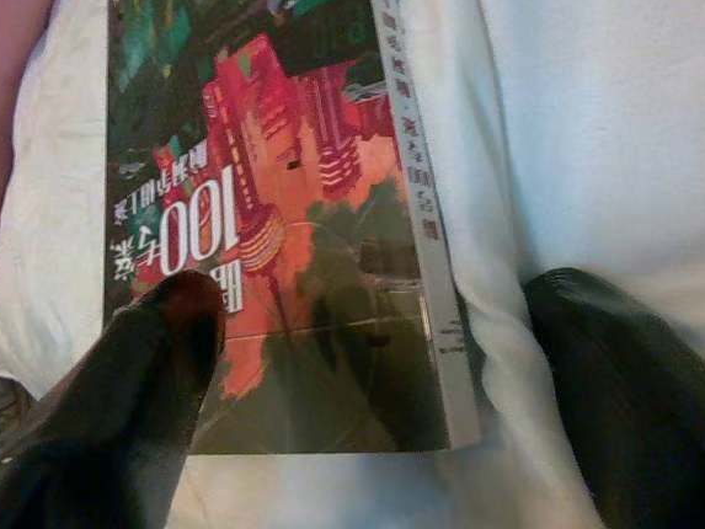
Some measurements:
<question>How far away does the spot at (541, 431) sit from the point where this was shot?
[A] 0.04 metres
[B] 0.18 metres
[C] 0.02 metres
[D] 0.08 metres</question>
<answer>D</answer>
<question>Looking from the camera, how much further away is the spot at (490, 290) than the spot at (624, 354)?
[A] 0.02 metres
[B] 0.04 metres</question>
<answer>A</answer>
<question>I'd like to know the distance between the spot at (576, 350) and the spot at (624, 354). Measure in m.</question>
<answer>0.01 metres.</answer>
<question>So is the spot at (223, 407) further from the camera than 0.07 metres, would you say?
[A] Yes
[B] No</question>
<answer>A</answer>
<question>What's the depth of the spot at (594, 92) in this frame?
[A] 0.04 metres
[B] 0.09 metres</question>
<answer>B</answer>
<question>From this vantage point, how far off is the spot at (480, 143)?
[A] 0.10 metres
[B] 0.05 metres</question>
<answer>A</answer>
